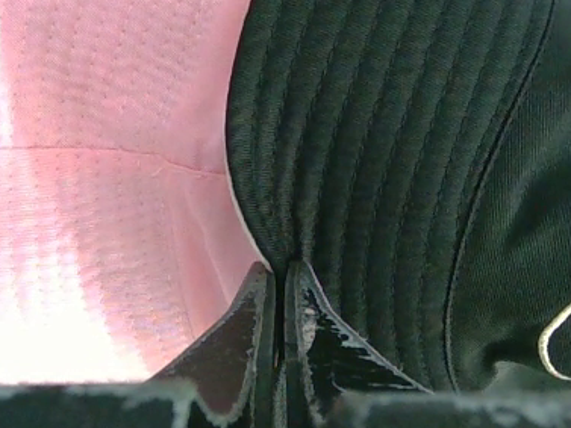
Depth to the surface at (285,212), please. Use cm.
around 14.5 cm
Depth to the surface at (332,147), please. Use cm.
around 14.6 cm
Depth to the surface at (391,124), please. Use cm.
around 14.8 cm
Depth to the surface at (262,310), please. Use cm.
around 10.6 cm
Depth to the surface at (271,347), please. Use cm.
around 9.4 cm
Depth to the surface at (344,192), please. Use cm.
around 14.8 cm
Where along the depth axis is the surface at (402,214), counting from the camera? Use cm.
around 15.1 cm
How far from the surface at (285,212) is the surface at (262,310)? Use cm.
around 4.3 cm
